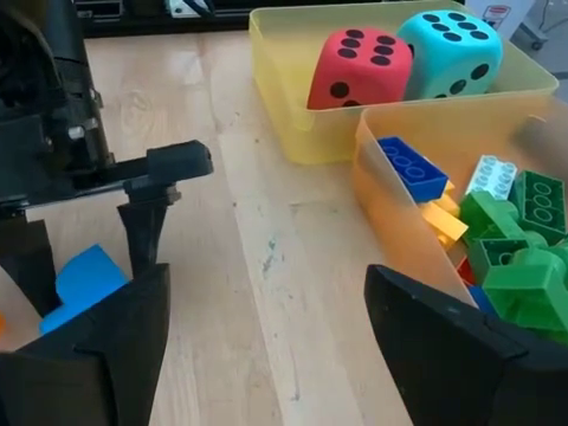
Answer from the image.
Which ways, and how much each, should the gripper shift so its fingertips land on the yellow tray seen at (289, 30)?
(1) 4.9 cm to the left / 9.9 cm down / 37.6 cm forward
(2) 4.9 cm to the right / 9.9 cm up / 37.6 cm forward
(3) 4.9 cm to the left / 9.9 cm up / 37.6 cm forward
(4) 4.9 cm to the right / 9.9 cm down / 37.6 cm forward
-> 2
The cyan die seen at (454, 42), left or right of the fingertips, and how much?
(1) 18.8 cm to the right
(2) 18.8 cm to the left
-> 1
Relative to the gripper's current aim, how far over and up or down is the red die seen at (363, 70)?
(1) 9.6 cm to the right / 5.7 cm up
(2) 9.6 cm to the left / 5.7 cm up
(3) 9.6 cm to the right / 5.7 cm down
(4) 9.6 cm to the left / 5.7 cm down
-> 1
